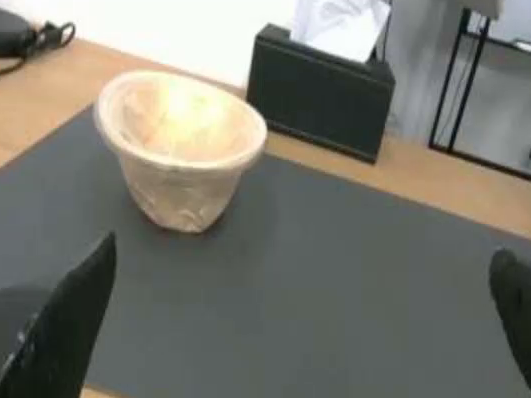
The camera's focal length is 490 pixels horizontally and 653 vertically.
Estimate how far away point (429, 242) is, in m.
0.529
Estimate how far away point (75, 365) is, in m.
0.109
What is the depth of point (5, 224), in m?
0.376
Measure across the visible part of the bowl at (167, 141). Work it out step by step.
Physical span ≈ 13.0 cm
Edges: (99, 97), (236, 186)
Span in the image = sqrt((236 - 99)^2 + (186 - 97)^2) = 163 px
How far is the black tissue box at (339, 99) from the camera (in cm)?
65.4
